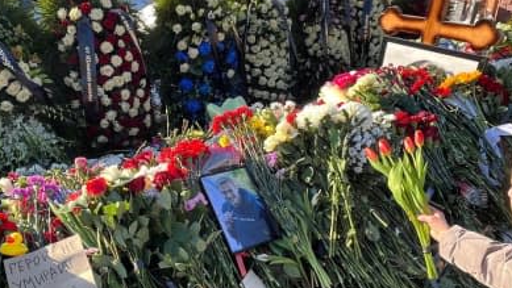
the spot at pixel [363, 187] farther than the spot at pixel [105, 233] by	0.27 m
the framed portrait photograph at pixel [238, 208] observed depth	1.30 m
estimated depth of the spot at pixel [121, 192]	1.25 m
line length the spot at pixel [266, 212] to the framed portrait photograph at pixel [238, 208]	0.08 m
